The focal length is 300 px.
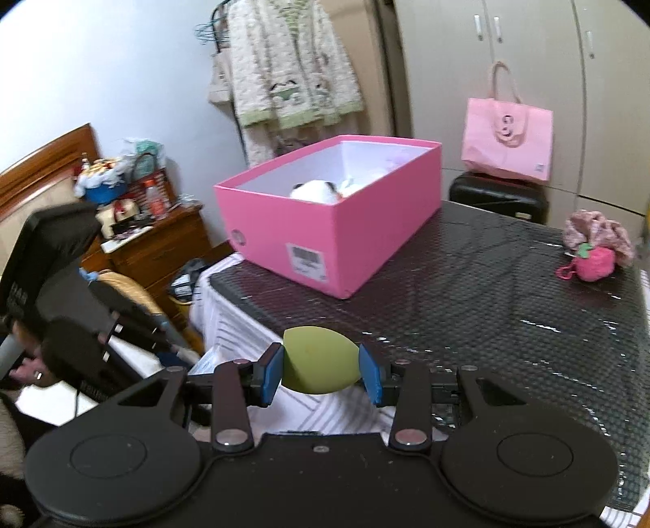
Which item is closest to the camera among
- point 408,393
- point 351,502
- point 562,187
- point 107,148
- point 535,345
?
point 351,502

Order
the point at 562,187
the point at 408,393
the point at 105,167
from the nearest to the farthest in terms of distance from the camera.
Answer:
1. the point at 408,393
2. the point at 562,187
3. the point at 105,167

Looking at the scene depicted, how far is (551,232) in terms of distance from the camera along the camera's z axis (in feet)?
1.20

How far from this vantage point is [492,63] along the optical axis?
0.73 meters

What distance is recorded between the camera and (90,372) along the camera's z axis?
0.454 feet

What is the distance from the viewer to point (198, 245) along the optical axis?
125.8cm

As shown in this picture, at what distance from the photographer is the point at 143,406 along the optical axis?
7.0 centimetres

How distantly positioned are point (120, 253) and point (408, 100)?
1368 millimetres

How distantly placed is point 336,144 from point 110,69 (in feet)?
4.39

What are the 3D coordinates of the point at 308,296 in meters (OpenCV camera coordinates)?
(-0.013, 0.017, 0.339)

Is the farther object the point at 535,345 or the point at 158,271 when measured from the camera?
the point at 158,271

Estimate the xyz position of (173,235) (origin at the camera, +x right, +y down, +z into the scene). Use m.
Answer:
(-0.616, -0.193, 1.163)

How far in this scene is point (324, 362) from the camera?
148 mm

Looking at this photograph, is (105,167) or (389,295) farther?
(105,167)

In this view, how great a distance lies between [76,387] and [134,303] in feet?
0.42

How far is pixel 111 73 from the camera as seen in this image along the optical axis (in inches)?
36.45

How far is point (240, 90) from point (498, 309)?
1078 mm

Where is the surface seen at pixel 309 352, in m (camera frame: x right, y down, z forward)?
(-0.005, 0.035, 0.149)

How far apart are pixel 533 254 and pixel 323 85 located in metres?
1.13

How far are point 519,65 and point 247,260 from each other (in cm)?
110.4

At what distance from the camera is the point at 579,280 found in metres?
0.28

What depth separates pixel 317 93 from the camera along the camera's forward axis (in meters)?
1.08

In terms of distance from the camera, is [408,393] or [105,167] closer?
[408,393]
